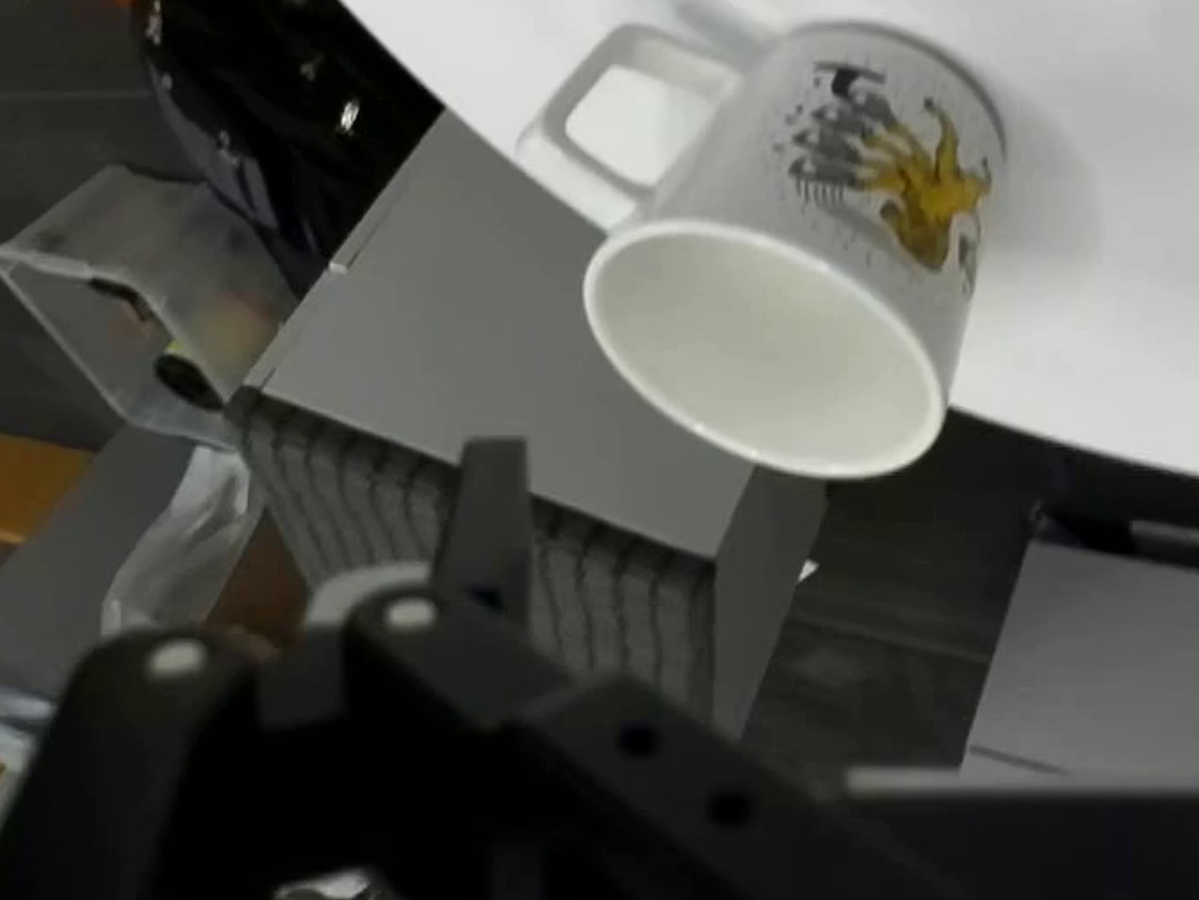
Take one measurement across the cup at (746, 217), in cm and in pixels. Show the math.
Real span ≈ 10.8 cm
Endpoints: (696, 431), (791, 32)
Span in pixels = √((791 - 696)² + (431 - 32)²) = 410 px
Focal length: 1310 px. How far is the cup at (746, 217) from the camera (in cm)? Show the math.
Distance = focal length · real span / span in pixels = 1310 · 10.8 / 410 = 34.5 cm
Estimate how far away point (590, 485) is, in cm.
114.7
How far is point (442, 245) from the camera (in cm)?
131.0
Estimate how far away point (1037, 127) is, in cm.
34.5
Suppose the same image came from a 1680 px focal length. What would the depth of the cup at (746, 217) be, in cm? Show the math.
Distance = focal length · real span / span in pixels = 1680 · 10.8 / 410 = 44.3 cm
